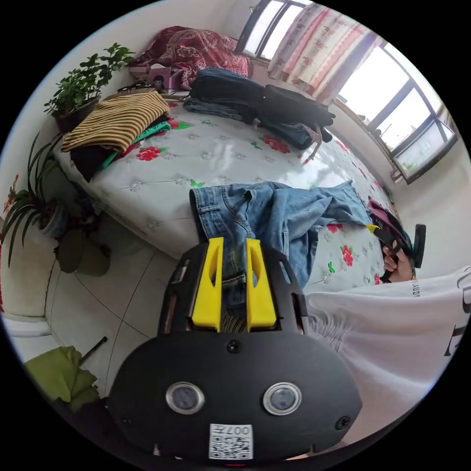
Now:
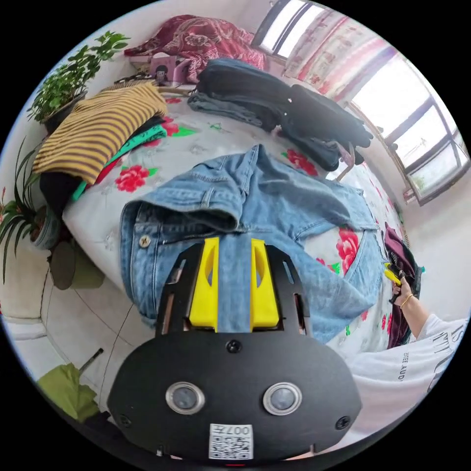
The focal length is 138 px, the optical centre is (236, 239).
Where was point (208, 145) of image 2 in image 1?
[201, 134]
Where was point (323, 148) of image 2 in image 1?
[292, 130]
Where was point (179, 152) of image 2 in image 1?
[181, 139]
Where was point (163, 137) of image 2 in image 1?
[168, 129]
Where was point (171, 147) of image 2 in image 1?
[174, 135]
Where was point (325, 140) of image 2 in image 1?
[292, 123]
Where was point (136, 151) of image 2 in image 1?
[149, 138]
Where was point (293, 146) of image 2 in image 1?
[268, 133]
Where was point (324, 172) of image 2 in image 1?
[296, 151]
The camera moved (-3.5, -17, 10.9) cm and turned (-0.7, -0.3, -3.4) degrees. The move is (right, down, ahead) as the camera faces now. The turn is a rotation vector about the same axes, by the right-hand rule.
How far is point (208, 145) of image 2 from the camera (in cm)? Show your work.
Same point in image 1: (201, 134)
Lens distortion: too large to triangulate
Depth ~ 35.1 cm
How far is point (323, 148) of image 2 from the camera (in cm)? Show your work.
Same point in image 1: (292, 130)
Lens distortion: too large to triangulate
Depth ~ 41.9 cm
